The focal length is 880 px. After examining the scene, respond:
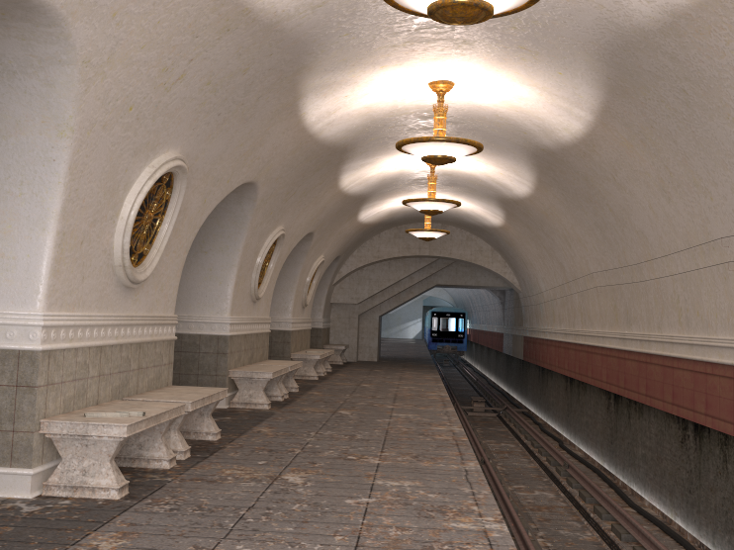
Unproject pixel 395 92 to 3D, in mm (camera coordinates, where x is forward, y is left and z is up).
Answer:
(10280, -332, 2153)

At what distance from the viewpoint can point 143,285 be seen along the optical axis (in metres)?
8.02

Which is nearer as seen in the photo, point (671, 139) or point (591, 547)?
point (671, 139)

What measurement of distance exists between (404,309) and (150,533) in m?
57.3

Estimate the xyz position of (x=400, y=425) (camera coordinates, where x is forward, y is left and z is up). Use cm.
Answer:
(1069, -40, -182)

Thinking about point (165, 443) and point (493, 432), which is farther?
point (493, 432)

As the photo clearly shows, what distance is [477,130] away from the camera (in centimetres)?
1222

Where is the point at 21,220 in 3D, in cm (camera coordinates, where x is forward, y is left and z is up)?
(591, 234, 37)

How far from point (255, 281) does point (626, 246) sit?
533 cm

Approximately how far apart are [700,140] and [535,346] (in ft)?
49.5

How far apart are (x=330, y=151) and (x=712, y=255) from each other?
5372 millimetres

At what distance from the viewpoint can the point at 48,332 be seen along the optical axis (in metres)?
6.02

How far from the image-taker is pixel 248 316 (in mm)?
13272

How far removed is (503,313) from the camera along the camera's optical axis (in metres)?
30.7

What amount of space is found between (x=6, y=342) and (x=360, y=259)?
18.7m

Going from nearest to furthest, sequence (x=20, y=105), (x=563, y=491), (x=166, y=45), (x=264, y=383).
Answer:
(x=20, y=105)
(x=166, y=45)
(x=264, y=383)
(x=563, y=491)

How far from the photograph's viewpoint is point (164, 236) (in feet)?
26.5

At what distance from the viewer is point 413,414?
12.0 metres

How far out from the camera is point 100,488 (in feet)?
19.4

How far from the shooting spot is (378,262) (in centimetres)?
2515

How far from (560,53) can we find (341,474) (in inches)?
171

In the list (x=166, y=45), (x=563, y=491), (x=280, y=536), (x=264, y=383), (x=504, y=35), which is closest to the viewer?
(x=280, y=536)

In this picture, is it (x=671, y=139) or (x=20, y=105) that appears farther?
(x=671, y=139)
